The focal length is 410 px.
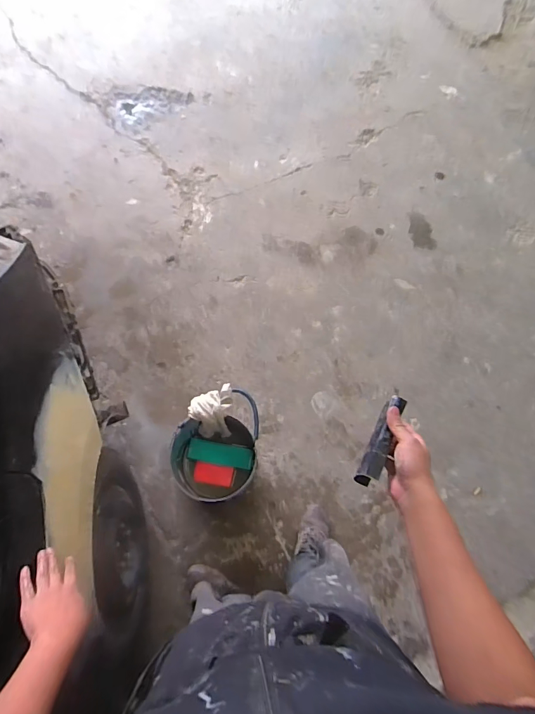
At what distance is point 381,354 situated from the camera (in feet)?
5.86

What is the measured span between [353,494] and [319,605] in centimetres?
95.6

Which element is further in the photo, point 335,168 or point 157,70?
point 157,70

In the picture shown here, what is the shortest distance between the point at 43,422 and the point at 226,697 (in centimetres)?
71.1

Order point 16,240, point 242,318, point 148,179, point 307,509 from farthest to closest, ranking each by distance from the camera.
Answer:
point 148,179
point 242,318
point 307,509
point 16,240

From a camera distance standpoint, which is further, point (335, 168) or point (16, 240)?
point (335, 168)

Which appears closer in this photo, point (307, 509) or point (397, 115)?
point (307, 509)

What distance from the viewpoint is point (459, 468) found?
1688 millimetres

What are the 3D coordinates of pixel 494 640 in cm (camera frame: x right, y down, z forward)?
(25.5, 31.9, 45.8)

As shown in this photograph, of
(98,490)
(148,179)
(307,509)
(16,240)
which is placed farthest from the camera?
(148,179)

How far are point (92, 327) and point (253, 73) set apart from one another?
171.5 centimetres

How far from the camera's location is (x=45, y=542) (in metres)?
0.75

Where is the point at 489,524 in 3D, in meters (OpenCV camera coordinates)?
(0.868, 0.653, 1.592)

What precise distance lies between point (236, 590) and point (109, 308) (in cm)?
127.5

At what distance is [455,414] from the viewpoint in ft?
5.94

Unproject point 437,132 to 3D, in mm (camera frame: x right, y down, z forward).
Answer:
(891, -1173, 2131)

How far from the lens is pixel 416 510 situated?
1.825ft

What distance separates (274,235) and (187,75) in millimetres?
1188

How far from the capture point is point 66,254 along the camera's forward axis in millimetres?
1922

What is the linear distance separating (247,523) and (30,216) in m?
1.75

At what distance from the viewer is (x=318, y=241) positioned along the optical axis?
1.97m

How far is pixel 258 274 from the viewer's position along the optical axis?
6.229 feet

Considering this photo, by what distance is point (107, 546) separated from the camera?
113.4 centimetres
